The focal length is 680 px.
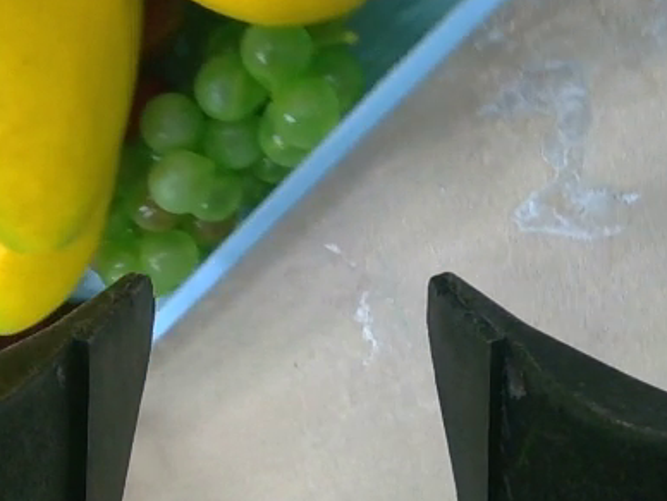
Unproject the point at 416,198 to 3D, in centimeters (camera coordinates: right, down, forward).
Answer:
(2.8, -1.8, 23.1)

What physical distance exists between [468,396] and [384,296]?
0.127 meters

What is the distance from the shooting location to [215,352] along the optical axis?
27.8 cm

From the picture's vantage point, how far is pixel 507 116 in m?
0.213

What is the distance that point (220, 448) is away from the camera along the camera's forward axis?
0.968 feet

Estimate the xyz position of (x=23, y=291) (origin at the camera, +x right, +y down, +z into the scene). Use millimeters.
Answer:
(-90, 12, 191)

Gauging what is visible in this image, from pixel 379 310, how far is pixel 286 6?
12.6cm

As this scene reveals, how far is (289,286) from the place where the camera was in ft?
0.844

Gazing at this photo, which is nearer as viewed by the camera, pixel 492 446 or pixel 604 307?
pixel 492 446

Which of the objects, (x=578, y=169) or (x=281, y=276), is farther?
(x=281, y=276)

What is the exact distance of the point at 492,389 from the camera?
106 mm

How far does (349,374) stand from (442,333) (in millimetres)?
126

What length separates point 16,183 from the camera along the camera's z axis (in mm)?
163

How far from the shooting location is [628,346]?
0.228 metres

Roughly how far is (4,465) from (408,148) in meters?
0.174

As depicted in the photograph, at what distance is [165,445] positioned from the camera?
0.999 feet

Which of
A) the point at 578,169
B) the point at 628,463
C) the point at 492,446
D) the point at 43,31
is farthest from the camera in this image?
the point at 578,169

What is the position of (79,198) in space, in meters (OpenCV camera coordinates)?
(-0.067, -0.014, 0.175)

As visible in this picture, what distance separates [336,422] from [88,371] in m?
0.182

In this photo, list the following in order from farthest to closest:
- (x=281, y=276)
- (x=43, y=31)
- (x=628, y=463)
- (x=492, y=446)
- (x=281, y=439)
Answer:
(x=281, y=439) > (x=281, y=276) > (x=43, y=31) > (x=492, y=446) > (x=628, y=463)

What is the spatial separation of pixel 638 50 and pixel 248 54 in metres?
0.113

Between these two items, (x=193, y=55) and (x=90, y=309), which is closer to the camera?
(x=90, y=309)

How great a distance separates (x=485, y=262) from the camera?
23.2cm
